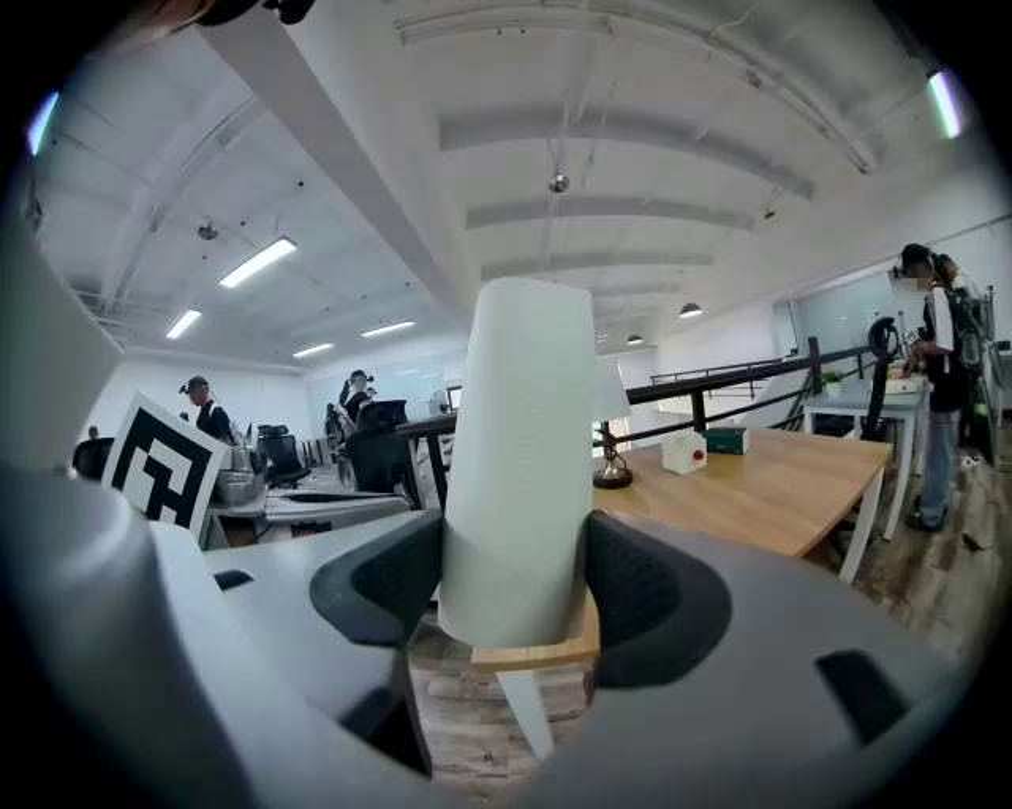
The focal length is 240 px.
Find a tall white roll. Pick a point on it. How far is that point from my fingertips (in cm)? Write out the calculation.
Where the fingertips would meet: pixel (495, 511), depth ≈ 10.7 cm
Tall white roll: pixel (522, 459), depth ≈ 8.7 cm
Ahead = object depth - fingertip depth = 8.7 - 10.7 = -2.0 cm
Right of the fingertips ≈ 1.2 cm
Down from the fingertips ≈ -3.1 cm
Straight-line distance = √(ahead² + right² + down²) = √((-2.0)² + 1.2² + (-3.1)²) = 3.9 cm
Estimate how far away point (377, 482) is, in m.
1.311
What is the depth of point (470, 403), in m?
0.095
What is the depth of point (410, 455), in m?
1.158
